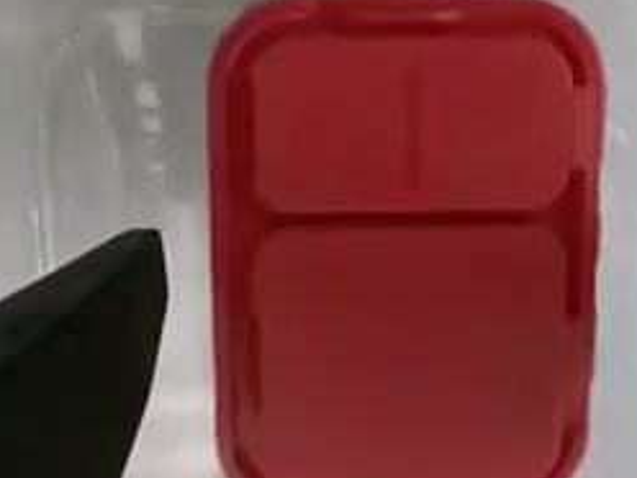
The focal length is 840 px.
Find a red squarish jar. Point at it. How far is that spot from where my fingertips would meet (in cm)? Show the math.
Where the fingertips would meet: pixel (442, 263), depth ≈ 10.9 cm
Red squarish jar: pixel (407, 247), depth ≈ 9.8 cm
Forward = object depth - fingertip depth = 9.8 - 10.9 = -1.1 cm
Right of the fingertips ≈ -0.5 cm
Down from the fingertips ≈ -0.4 cm
Straight-line distance = √(forward² + right² + down²) = √((-1.1)² + (-0.5)² + (-0.4)²) = 1.3 cm
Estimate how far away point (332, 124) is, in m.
0.096
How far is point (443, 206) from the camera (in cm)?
9.8
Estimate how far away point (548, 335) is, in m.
0.101
